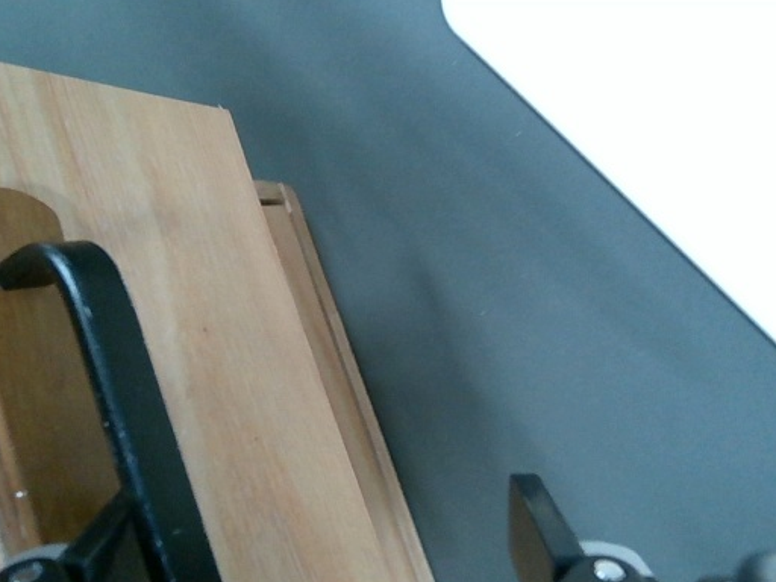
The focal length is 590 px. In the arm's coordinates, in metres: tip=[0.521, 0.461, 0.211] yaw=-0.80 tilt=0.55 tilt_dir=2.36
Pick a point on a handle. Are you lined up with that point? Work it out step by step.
Handle: at (120, 359)
Spot straight below the gripper: (330, 484)
Offset right in the image ≈ -0.025 m
Offset up in the image ≈ 0.042 m
Image right, in the arm's axes = (cos(yaw), sin(yaw)) = (cos(-0.80), sin(-0.80)) = (0.697, -0.717)
Image up, in the arm's axes = (-sin(yaw), cos(yaw)) = (0.717, 0.697)
Move = offset right * image right + offset up * image up = -0.025 * (0.697, -0.717) + 0.042 * (0.717, 0.697) = (0.013, 0.047) m
Target = tip + move = (0.521, 0.461) + (0.013, 0.047) = (0.534, 0.508) m
Length of the move = sqrt(0.013^2 + 0.047^2) = 0.049 m
Lined up (within 0.02 m)? 0.049 >= 0.02, so no
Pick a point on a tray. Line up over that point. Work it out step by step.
Tray: at (694, 102)
Spot straight below the gripper: (330, 484)
Offset right in the image ≈ 0.069 m
Offset up in the image ≈ 0.121 m
Image right, in the arm's axes = (cos(yaw), sin(yaw)) = (cos(-0.80), sin(-0.80)) = (0.697, -0.717)
Image up, in the arm's axes = (-sin(yaw), cos(yaw)) = (0.717, 0.697)
Move = offset right * image right + offset up * image up = 0.069 * (0.697, -0.717) + 0.121 * (0.717, 0.697) = (0.135, 0.035) m
Target = tip + move = (0.521, 0.461) + (0.135, 0.035) = (0.656, 0.496) m
Length of the move = sqrt(0.135^2 + 0.035^2) = 0.139 m
Lined up before the move (within 0.02 m)? 0.139 >= 0.02, so no
